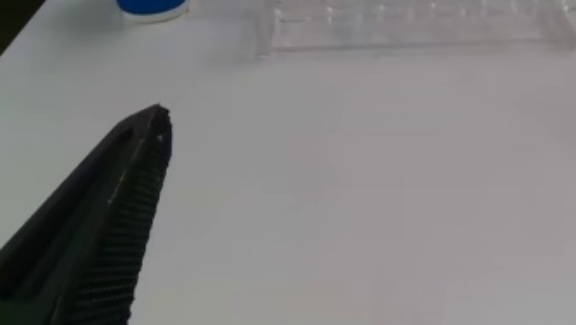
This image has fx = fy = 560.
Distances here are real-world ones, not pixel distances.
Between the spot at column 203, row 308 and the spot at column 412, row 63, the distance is 224 mm.
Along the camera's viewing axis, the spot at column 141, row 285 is 277 mm out.
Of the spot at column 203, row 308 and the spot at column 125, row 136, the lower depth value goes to the spot at column 125, row 136.
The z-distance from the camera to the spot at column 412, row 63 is 389 mm.
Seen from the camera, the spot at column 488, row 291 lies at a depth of 254 mm.
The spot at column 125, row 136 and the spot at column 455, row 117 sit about 271 mm from each other.
